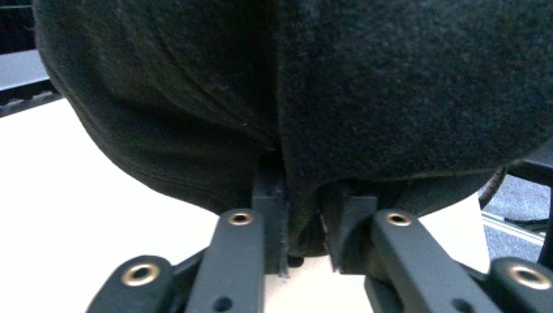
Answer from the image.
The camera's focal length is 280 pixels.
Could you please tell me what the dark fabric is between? The dark fabric is between the two fingers of the gripper.
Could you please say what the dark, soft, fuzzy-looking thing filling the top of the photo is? It is a piece of dark fabric, possibly a garment or cloth.
For this photo, is the pale table at (98, 196) or the point at (5, 95) closer to the camera? It's the pale table at (98, 196).
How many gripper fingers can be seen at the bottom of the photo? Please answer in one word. Two
